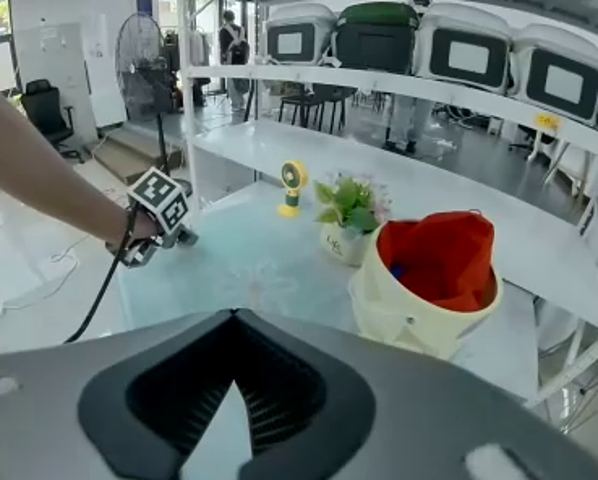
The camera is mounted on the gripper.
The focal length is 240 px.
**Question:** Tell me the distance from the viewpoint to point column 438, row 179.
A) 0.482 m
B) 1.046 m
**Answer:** B)

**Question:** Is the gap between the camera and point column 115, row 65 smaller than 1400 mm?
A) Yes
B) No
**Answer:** B)

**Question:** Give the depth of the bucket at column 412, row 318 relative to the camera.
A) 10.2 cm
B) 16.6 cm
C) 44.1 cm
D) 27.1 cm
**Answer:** D)

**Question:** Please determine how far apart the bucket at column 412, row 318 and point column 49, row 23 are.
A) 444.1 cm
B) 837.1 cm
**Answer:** A)

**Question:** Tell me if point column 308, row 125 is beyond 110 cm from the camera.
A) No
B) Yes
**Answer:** B)

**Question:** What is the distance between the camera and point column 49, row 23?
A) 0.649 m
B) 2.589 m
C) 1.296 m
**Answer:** C)

